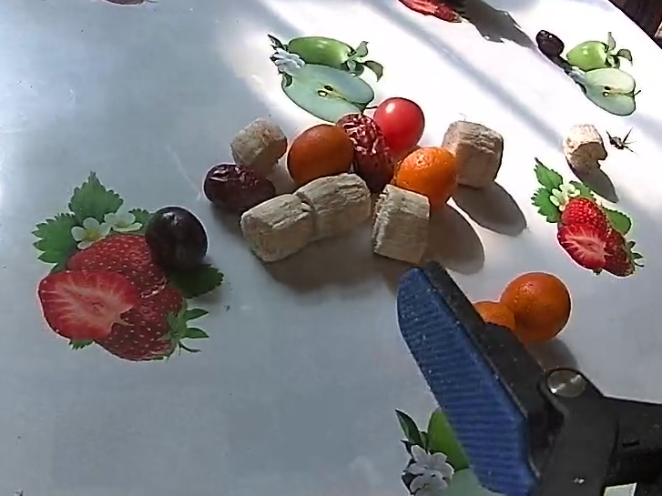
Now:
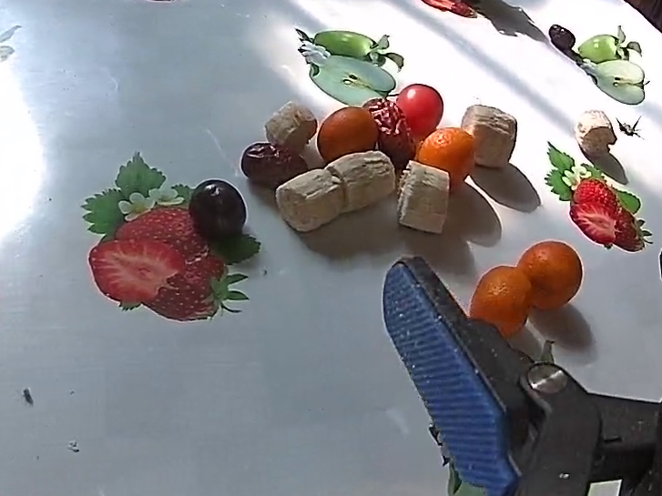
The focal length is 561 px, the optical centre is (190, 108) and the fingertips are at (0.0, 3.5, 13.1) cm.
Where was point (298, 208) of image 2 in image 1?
[264, 237]
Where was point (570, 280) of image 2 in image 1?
[556, 315]
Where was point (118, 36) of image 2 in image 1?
[80, 43]
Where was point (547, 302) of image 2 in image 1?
[533, 338]
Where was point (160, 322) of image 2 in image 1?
[113, 362]
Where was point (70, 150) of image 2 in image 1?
[24, 169]
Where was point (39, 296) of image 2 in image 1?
out of view
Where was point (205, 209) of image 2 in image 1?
[163, 238]
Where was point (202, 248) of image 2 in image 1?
[160, 280]
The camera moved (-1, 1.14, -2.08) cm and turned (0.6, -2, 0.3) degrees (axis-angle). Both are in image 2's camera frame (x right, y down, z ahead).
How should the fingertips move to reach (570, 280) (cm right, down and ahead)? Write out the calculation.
In image 1: (556, 315)
Lens distortion: too large to triangulate
Estimated depth ≈ 20.6 cm
Right of the camera ≈ 17.5 cm
Down from the camera ≈ 7.9 cm
Offset = (right, down, depth) − fingertips = (17.5, 7.9, 20.6) − (0.0, 3.5, 13.1) = (17.5, 4.4, 7.5) cm
If I closed now, would that point be between the fingertips? no
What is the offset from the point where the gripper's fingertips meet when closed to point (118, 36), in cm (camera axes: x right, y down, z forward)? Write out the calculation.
In image 1: (80, 43)
Lens distortion: too large to triangulate
Estimated depth ≈ 37.3 cm
Right of the camera = (x − centre x) × depth ÷ focal length = (118 − 190) × 37.3 ÷ 561 = -4.8 cm
Down from the camera = (y − centre y) × depth ÷ focal length = (36 − 108) × 37.3 ÷ 561 = -4.8 cm
Offset = (right, down, depth) − fingertips = (-4.8, -4.8, 37.3) − (0.0, 3.5, 13.1) = (-4.8, -8.3, 24.2) cm
If I closed now, would that point be between the fingertips? no
